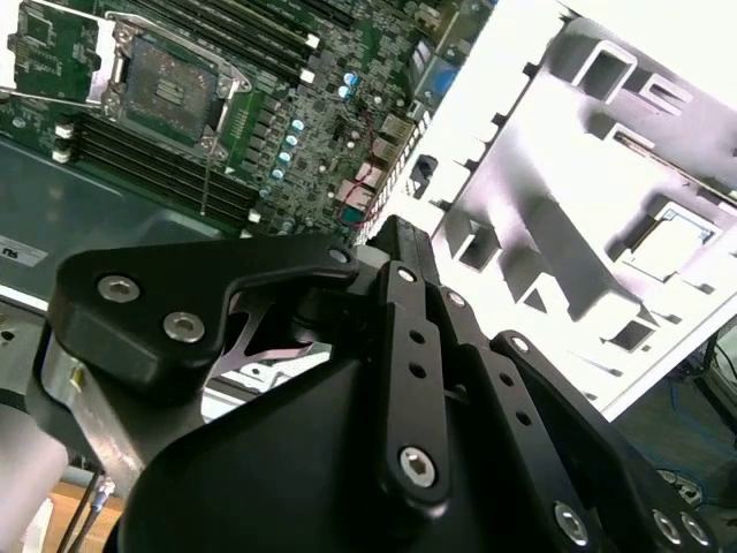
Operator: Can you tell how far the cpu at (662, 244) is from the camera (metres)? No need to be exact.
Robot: 0.37 metres or so.
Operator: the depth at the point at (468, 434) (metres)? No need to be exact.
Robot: The depth is 0.09 metres.
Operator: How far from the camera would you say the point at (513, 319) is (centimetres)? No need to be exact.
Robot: Roughly 44 centimetres.
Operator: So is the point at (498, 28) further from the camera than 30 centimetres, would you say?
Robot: No.
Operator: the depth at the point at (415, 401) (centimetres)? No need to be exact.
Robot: Roughly 8 centimetres from the viewpoint.
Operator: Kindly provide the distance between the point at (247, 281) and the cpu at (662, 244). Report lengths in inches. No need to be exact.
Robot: Roughly 15 inches in a straight line.
